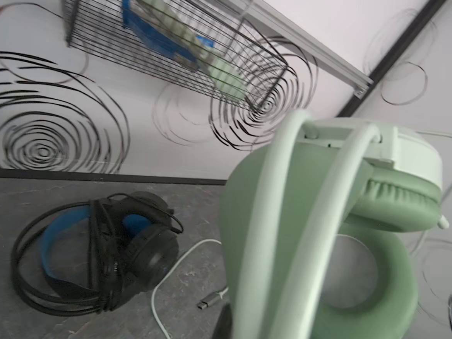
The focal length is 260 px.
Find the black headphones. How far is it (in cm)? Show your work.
Position in the image: (134, 248)
Opposite edges: (85, 202), (110, 310)
Span in the image = sqrt((110 - 85)^2 + (310 - 202)^2) = 111 px
Physical span: about 17.6 cm
Depth = focal length * physical span / span in the image = 260 * 17.6 / 111 = 41.2 cm
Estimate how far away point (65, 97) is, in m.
0.460
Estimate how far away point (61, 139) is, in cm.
50.1
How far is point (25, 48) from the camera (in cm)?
38.9
